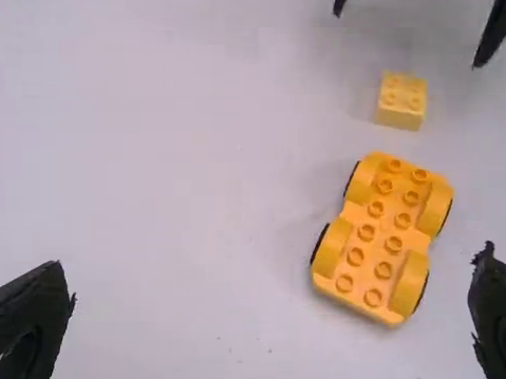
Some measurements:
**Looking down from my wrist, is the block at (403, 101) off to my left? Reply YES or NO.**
NO

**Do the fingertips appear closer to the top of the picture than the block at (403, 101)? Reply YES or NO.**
NO

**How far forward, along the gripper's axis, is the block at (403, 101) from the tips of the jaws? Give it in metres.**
about 0.198 metres

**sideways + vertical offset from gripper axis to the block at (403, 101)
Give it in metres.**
0.094 metres right, then 0.035 metres down

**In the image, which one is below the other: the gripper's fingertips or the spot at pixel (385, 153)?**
the gripper's fingertips

